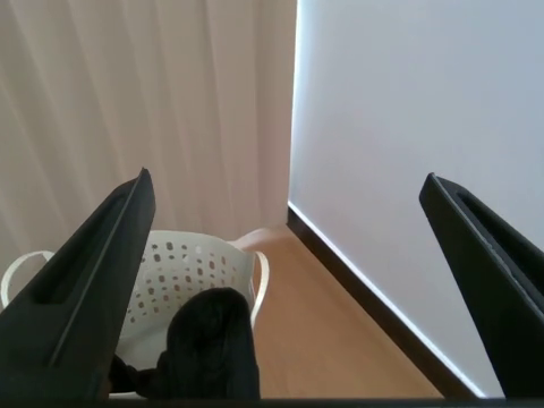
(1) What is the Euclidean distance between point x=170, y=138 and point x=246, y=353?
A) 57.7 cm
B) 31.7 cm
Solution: A)
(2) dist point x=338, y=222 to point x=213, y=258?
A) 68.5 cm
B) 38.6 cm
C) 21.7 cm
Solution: B)
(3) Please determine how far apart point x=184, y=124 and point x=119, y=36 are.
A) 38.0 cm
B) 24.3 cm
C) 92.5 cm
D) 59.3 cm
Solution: B)
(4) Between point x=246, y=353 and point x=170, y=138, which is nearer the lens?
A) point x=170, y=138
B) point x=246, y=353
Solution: B)
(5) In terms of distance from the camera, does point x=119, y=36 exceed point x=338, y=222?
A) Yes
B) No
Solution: B)
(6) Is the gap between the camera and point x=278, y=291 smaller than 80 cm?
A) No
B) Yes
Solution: A)
